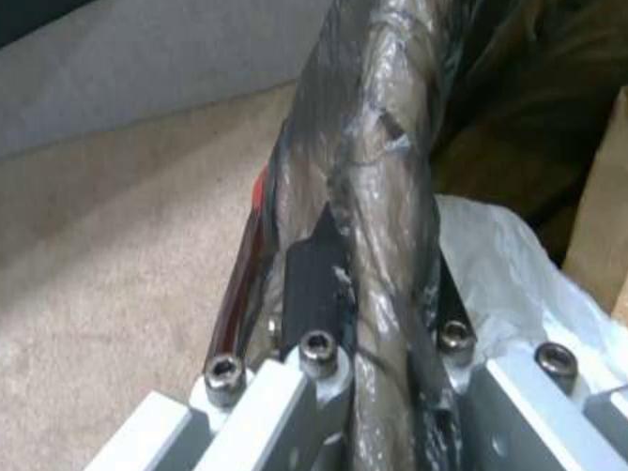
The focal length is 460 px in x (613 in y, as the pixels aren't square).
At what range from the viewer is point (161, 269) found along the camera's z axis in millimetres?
571

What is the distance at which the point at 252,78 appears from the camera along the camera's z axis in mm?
648

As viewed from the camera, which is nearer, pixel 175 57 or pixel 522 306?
pixel 522 306

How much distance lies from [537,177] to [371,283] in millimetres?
192

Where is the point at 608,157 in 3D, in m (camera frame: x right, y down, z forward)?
(0.144, -0.029, 0.231)

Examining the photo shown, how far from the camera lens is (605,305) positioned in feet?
0.724

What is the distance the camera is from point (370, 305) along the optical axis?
0.101 m

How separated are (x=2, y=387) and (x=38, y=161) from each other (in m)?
0.276

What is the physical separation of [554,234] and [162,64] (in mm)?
507

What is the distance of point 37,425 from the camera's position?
516 millimetres

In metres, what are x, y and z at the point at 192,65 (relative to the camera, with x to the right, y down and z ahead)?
(-0.161, -0.171, 0.615)

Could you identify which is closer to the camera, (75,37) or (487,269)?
(487,269)

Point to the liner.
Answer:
(381, 201)

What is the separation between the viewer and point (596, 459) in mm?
72

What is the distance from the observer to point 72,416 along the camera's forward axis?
1.680ft

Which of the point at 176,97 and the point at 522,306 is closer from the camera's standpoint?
the point at 522,306

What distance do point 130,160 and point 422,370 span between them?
0.642 metres

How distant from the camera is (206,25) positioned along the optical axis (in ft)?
1.893
